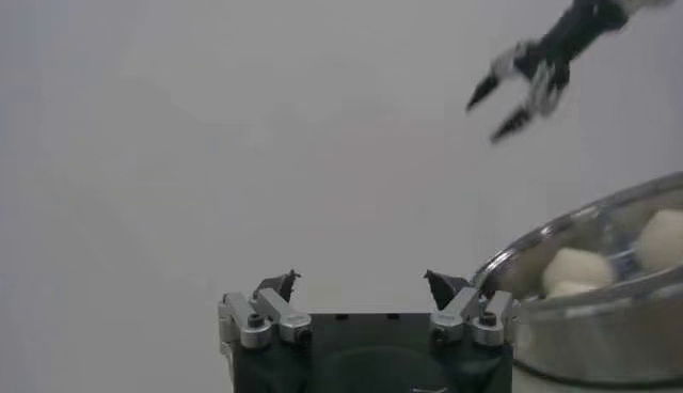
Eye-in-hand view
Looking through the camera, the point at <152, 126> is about 26.0 in away.
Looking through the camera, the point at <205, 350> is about 25.0 in away.
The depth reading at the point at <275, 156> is 26.1 in.
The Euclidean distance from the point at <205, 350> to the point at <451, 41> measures 29.5 in.
